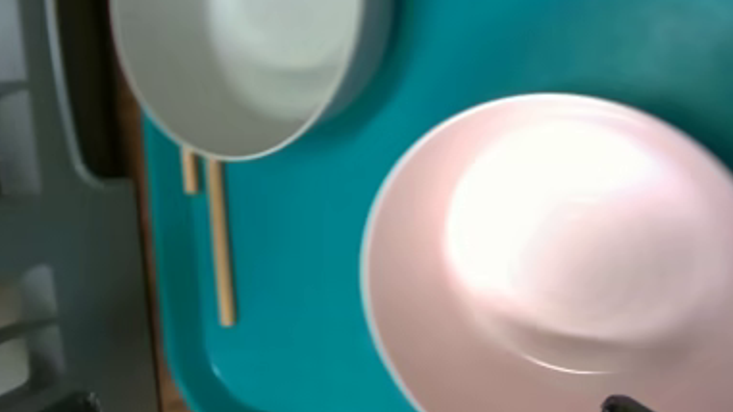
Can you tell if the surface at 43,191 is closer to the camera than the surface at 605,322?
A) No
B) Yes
A
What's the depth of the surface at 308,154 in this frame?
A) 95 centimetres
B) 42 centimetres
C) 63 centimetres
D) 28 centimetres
D
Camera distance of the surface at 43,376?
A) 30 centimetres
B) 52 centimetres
A
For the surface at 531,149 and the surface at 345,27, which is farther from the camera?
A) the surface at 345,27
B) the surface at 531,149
A
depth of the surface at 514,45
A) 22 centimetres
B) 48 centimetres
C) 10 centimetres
A
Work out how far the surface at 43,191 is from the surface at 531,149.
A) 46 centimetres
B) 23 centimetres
B
